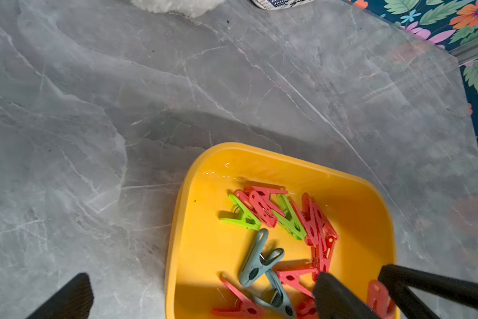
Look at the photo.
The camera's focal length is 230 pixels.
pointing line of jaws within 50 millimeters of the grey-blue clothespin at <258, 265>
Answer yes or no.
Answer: no
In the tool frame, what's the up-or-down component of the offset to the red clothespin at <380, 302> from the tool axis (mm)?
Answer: down 72
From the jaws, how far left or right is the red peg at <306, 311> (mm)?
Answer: right 109
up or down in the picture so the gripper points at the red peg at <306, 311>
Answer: down
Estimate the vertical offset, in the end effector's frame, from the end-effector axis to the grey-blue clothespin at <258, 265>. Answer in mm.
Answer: down 116
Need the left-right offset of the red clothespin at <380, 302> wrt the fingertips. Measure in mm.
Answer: right 121
